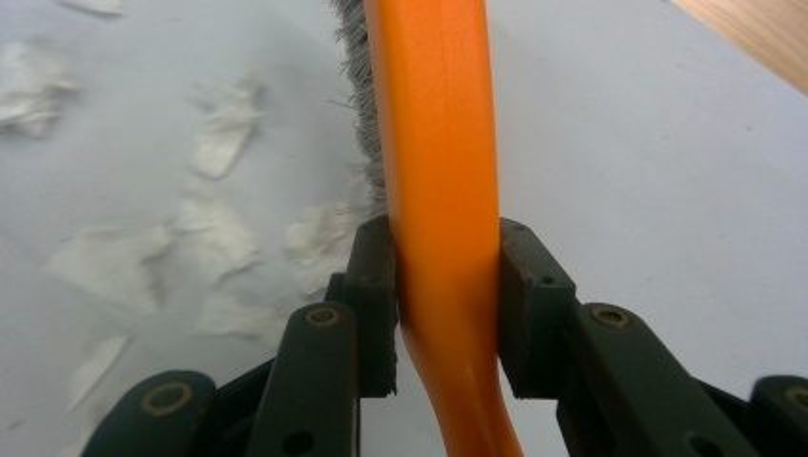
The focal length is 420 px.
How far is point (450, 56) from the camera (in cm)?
7.8
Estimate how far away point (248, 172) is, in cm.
18.1
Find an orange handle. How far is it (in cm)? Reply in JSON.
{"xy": [443, 191], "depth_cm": 8.3}
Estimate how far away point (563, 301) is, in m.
0.074
